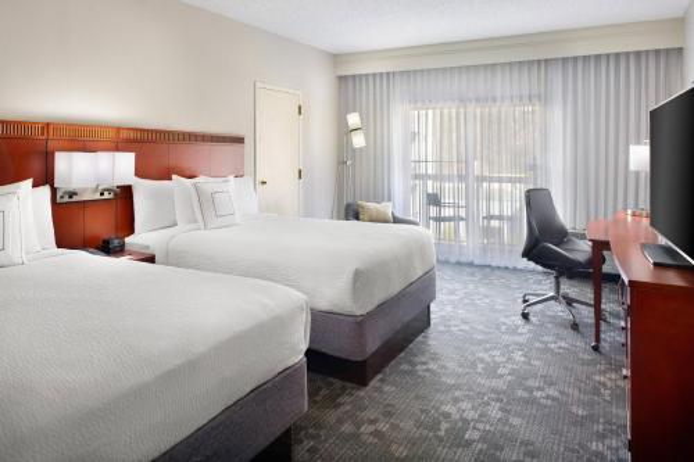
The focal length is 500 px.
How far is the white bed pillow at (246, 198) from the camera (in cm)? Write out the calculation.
Endpoints: (243, 176), (248, 215)
True span ≈ 37.2 cm
Span in pixels = √((248 − 243)² + (215 − 176)²) = 39 px
Distance from the camera = focal length × true span ÷ span in pixels = 500 × 37.2 ÷ 39 = 476.9 cm
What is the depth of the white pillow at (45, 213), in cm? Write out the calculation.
Endpoints: (40, 186), (46, 250)
True span ≈ 39.4 cm
Span in pixels = √((46 − 40)² + (250 − 186)²) = 64 px
Distance from the camera = focal length × true span ÷ span in pixels = 500 × 39.4 ÷ 64 = 307.8 cm
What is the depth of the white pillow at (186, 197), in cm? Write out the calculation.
Endpoints: (180, 176), (187, 225)
True span ≈ 39.6 cm
Span in pixels = √((187 − 180)² + (225 − 176)²) = 49 px
Distance from the camera = focal length × true span ÷ span in pixels = 500 × 39.6 ÷ 49 = 404.1 cm
